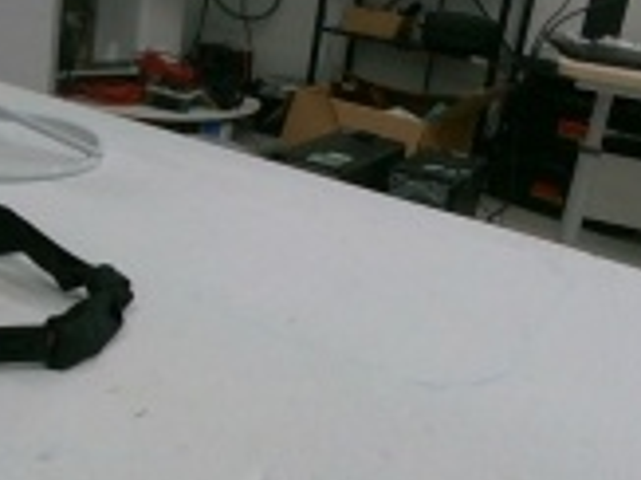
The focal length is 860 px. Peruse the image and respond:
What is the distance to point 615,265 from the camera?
437 mm

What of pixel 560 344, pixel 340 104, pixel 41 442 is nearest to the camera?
pixel 41 442

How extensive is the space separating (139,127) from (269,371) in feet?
1.051

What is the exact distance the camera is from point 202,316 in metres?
0.307

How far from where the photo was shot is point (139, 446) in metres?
0.227

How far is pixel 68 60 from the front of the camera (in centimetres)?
307.0

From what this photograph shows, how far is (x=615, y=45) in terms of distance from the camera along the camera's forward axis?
164.2cm

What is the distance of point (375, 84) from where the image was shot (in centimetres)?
312.4

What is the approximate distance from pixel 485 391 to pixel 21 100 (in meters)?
0.425

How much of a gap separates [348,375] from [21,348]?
0.344ft

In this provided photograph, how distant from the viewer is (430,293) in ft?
1.197

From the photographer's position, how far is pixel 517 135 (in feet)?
9.320

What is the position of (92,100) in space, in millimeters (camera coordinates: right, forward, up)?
(-833, 3052, 508)

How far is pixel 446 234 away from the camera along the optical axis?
1.464ft

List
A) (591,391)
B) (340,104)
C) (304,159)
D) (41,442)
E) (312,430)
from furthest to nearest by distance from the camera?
(340,104)
(304,159)
(591,391)
(312,430)
(41,442)

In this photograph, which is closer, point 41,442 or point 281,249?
point 41,442

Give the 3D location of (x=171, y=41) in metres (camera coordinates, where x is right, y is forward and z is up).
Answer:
(-0.607, 3.402, 0.801)

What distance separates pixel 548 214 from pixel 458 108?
1.644 feet

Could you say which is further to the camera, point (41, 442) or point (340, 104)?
point (340, 104)

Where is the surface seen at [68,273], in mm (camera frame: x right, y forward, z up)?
(-91, 301, -12)

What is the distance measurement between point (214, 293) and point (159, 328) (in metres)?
0.040

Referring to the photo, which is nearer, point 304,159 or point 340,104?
point 304,159

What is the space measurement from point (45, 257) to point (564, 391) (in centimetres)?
19.0
